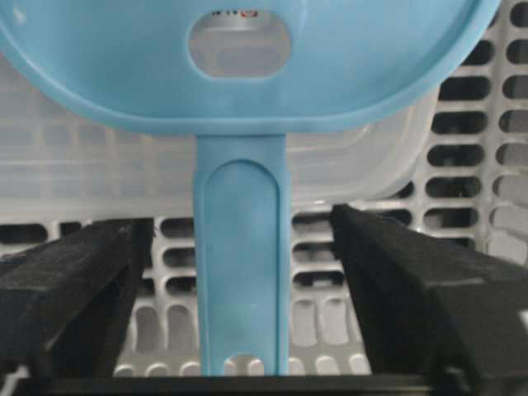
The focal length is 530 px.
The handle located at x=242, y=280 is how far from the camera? 14.3 centimeters.
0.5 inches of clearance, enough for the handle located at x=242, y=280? No.
